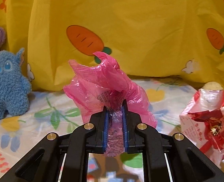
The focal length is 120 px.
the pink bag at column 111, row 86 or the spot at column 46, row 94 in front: pink bag at column 111, row 86
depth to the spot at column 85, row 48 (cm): 37
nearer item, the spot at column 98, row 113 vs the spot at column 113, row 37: spot at column 98, row 113
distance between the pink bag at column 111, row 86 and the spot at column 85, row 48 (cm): 30
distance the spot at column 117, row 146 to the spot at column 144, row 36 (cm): 30
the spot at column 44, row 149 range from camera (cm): 6
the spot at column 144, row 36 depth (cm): 30
